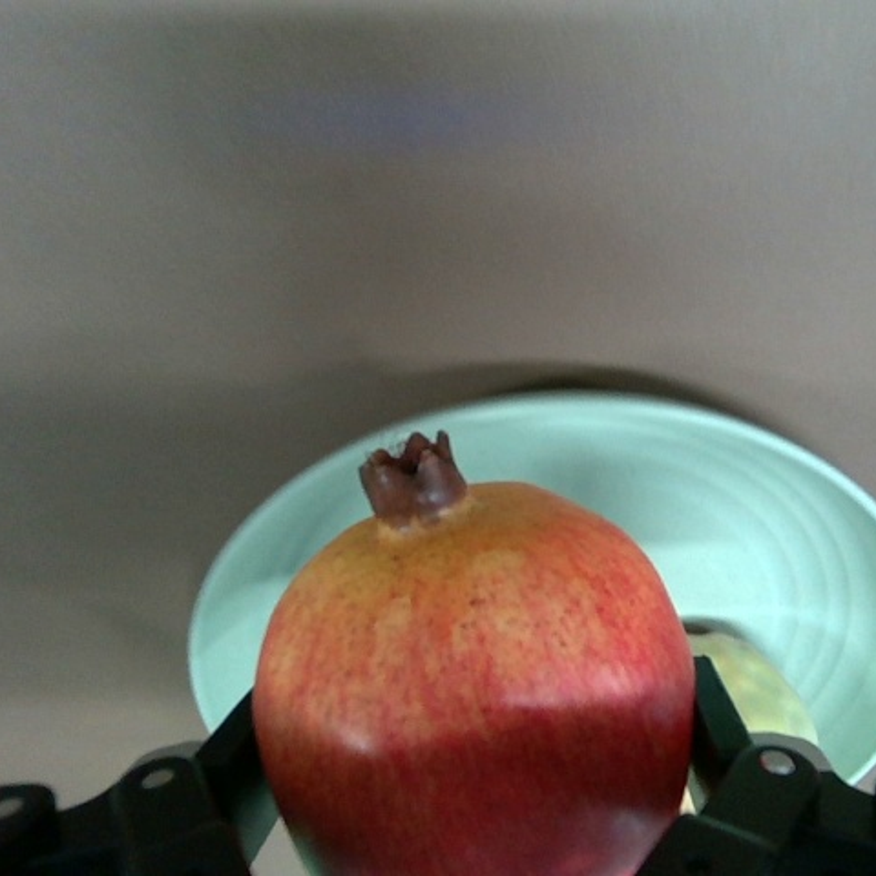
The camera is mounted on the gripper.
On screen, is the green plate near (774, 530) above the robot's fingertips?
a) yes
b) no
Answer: a
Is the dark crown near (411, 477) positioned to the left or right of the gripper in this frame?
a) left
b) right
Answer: a
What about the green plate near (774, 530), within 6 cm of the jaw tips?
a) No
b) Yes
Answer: a
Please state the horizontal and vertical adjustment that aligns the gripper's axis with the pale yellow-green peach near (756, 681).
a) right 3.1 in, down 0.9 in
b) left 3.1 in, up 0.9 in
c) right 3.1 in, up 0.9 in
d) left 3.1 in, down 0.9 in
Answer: a
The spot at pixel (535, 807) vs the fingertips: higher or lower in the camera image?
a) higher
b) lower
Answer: b
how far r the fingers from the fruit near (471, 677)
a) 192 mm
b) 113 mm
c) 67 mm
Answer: c
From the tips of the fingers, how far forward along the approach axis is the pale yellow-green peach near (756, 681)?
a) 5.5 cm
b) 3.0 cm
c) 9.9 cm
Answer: a
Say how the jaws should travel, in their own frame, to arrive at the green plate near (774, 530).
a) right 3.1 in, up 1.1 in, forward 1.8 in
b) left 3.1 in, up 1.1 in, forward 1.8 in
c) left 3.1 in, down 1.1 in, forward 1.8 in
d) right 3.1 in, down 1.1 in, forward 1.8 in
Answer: a
